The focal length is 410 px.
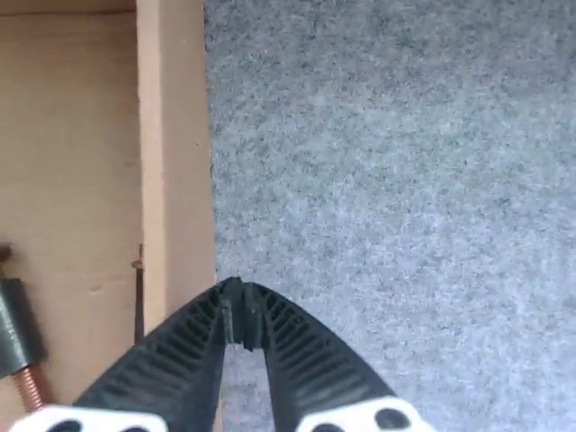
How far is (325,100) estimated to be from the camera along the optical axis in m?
0.188

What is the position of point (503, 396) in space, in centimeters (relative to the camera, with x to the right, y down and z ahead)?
(9.6, 8.1, 17.7)

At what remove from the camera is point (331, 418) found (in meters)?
0.076

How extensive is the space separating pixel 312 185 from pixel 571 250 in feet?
0.382

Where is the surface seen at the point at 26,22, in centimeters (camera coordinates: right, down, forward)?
(-11.0, -8.1, 17.5)

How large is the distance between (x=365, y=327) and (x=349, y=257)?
0.102 ft

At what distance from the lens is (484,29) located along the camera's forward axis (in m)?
0.187

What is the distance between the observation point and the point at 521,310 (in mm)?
179

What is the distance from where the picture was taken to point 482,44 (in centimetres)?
18.6

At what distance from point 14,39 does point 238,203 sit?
12.1cm

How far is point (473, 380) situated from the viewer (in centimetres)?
17.8

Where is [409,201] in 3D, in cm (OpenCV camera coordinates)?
(5.7, -0.4, 18.4)

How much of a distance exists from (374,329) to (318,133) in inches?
3.59

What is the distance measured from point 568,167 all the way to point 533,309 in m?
0.064

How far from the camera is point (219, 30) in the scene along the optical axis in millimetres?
191

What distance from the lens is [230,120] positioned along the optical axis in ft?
0.619

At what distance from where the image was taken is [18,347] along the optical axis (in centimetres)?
16.0
